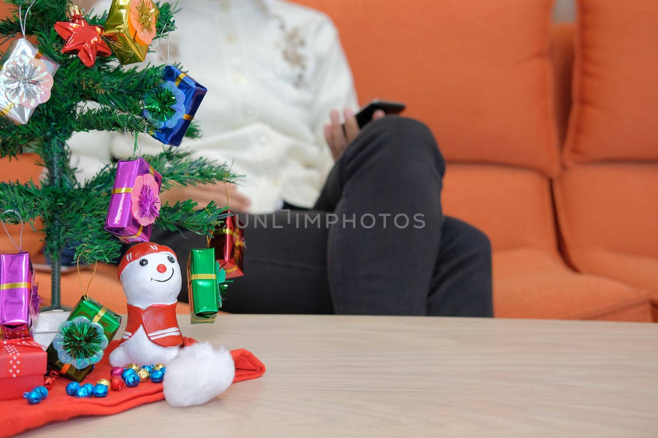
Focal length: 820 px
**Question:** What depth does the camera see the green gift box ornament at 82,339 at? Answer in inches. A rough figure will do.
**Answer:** ~22 inches

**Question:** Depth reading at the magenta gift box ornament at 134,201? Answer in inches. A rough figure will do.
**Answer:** ~22 inches

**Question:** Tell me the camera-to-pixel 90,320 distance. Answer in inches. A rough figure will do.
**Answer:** ~22 inches

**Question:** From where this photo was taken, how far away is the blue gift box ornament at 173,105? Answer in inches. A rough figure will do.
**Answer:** ~23 inches

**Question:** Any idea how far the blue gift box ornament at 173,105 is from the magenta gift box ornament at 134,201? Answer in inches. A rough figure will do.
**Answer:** ~3 inches

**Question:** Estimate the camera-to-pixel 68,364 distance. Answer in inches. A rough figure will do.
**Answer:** ~22 inches

